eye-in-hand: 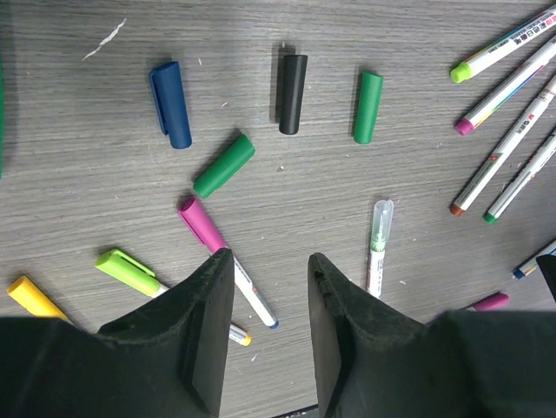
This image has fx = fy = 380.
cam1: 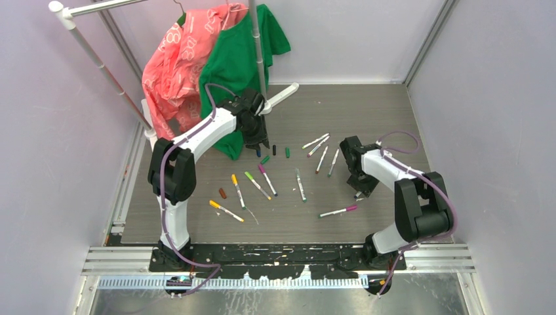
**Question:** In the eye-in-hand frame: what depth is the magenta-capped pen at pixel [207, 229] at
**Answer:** 22.5 cm

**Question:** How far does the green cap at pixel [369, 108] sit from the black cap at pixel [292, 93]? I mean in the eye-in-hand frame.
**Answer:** 5.0 cm

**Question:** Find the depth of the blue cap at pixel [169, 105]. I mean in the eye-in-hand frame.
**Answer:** 17.6 cm

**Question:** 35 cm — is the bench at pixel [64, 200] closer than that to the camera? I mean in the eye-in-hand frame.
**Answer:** yes

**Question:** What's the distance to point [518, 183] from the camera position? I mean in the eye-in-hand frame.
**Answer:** 31.8 cm

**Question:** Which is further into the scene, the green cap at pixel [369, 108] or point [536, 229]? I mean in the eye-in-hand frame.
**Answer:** point [536, 229]

